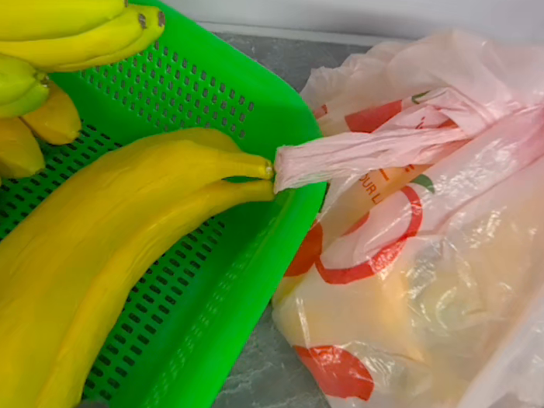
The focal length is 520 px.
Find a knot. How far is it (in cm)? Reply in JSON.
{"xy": [530, 116], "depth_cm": 28.9}
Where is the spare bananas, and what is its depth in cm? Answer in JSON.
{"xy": [88, 281], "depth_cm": 27.3}
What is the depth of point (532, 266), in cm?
26.7
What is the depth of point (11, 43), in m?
0.277
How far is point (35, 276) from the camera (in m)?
0.248
